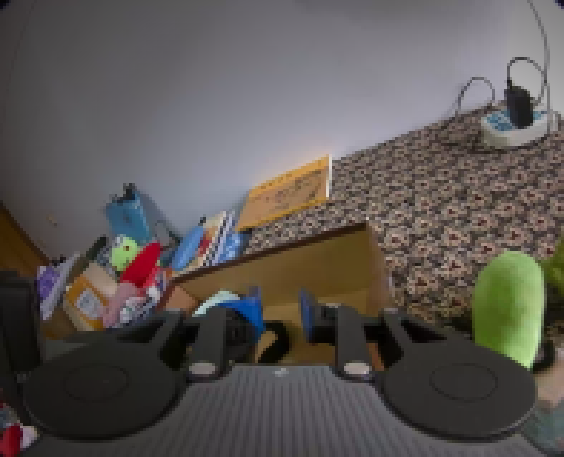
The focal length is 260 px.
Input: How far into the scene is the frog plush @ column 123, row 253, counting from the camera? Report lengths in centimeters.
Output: approximately 76.7 cm
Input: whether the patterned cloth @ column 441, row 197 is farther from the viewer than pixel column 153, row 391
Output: yes
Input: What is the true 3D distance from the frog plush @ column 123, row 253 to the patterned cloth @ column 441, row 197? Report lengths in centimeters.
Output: approximately 89.1 cm
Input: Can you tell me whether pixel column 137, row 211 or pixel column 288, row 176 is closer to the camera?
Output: pixel column 288, row 176
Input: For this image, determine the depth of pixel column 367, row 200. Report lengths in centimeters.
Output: approximately 46.4 cm
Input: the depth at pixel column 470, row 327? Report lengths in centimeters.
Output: approximately 20.5 cm
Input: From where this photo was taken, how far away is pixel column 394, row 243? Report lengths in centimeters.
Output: approximately 35.5 cm
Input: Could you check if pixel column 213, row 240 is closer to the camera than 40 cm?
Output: no
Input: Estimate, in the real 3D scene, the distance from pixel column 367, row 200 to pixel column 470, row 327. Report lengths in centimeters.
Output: approximately 30.3 cm
